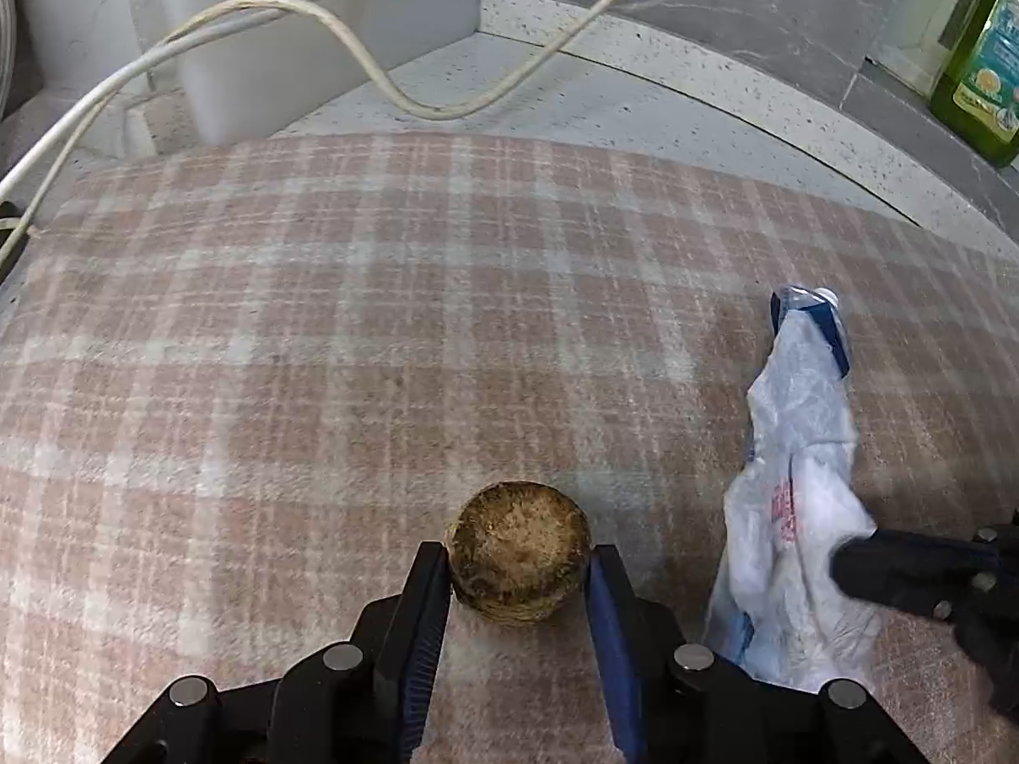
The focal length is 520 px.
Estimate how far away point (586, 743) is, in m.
0.118
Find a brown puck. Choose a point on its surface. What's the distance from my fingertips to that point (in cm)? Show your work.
Where the fingertips would meet: at (512, 567), depth: about 13.1 cm
Brown puck: at (518, 544), depth: about 11.5 cm
Ahead = object depth - fingertip depth = 11.5 - 13.1 = -1.6 cm
Right of the fingertips: about 0.1 cm
Down from the fingertips: about -1.0 cm
Straight-line distance = sqrt(ahead^2 + right^2 + down^2) = sqrt((-1.6)^2 + 0.1^2 + (-1.0)^2) = 1.9 cm
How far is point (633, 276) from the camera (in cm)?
20.2
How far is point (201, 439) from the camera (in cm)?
14.6
